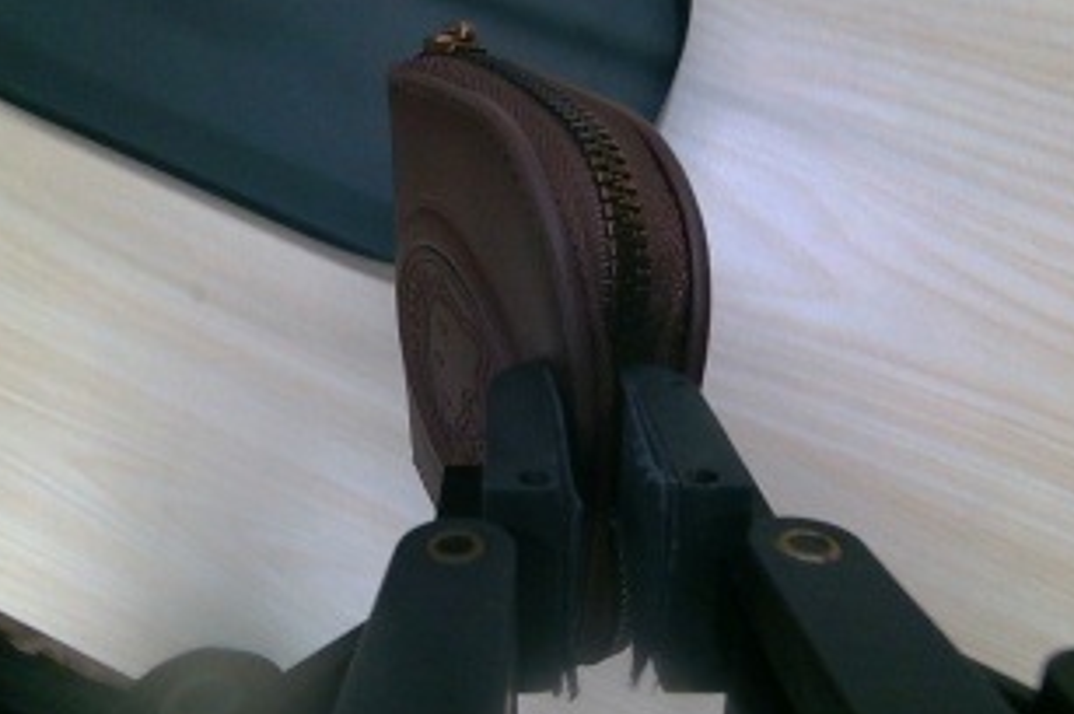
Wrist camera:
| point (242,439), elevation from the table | 0 centimetres. |
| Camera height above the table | 26 centimetres. |
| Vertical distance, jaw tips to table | 15 centimetres. |
